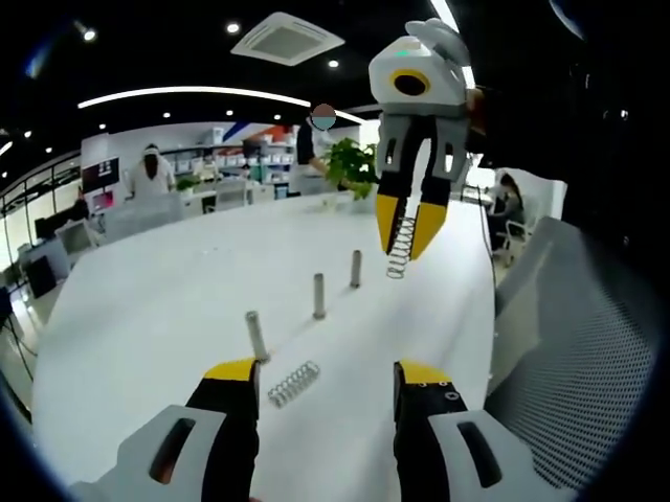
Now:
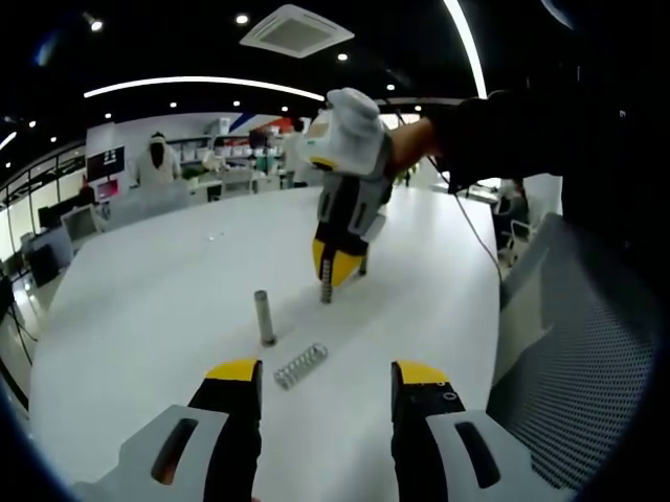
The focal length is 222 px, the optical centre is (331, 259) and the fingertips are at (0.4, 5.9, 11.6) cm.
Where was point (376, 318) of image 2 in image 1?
[371, 330]
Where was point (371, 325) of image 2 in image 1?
[365, 338]
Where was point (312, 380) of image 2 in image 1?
[304, 397]
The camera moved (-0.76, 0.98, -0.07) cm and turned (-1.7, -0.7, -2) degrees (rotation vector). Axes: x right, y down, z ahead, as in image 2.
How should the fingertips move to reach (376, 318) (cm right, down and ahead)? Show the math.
Same point in image 1: (371, 330)
Lens distortion: small
With the camera's turn undone = (371, 330) rotated by (1.7, 0.7, 2) degrees = (371, 324)
Disparity in y = 324 - 318 = 6 px, too small to triangulate
Depth ≈ 25.0 cm
Right of the camera ≈ 5.2 cm
Down from the camera ≈ 6.9 cm
From the fingertips = (right, down, depth) - fingertips = (5.2, 6.9, 25.0) - (0.4, 5.9, 11.6) = (4.8, 1.0, 13.4) cm
Between the fingers? no
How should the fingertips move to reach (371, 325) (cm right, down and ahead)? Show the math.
Same point in image 1: (365, 338)
Lens distortion: small
With the camera's turn undone = (365, 338) rotated by (1.7, 0.7, 2) degrees = (365, 332)
Disparity in y = 332 - 325 = 7 px, too small to triangulate
Depth ≈ 23.7 cm
Right of the camera ≈ 4.4 cm
Down from the camera ≈ 7.4 cm
From the fingertips = (right, down, depth) - fingertips = (4.4, 7.4, 23.7) - (0.4, 5.9, 11.6) = (4.0, 1.5, 12.1) cm
Between the fingers? no
